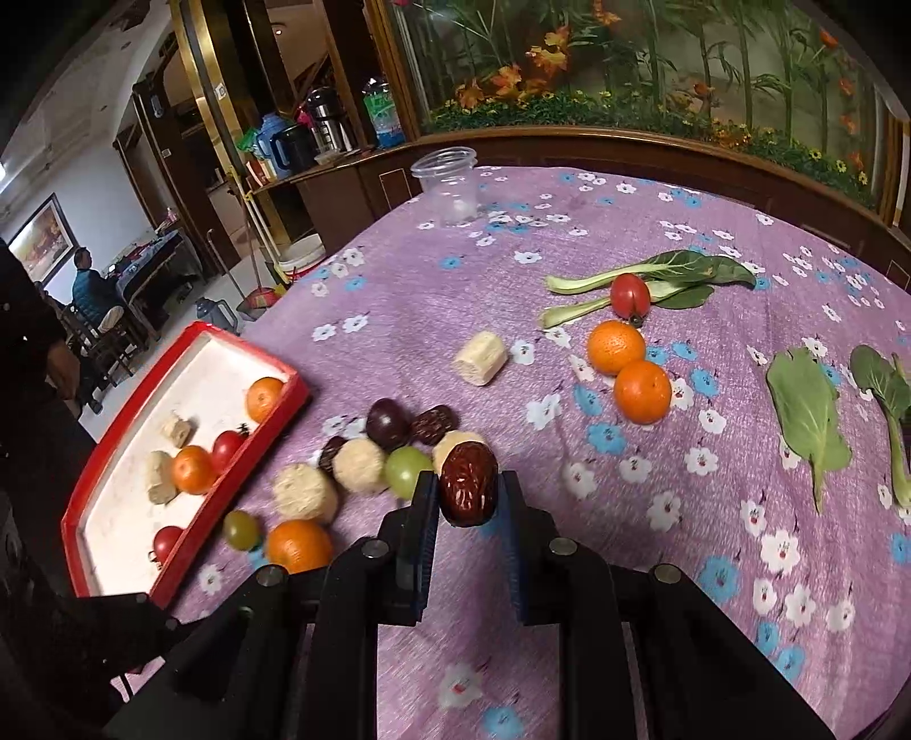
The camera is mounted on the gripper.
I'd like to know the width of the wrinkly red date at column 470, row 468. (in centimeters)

1.9 cm

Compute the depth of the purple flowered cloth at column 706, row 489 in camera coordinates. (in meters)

0.145 m

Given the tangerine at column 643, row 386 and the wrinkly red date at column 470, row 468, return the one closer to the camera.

the wrinkly red date

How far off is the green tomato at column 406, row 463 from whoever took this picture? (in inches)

6.7 in

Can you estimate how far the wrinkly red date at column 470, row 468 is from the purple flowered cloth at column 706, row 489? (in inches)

5.1 in

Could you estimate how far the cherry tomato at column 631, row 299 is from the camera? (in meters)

0.216 m

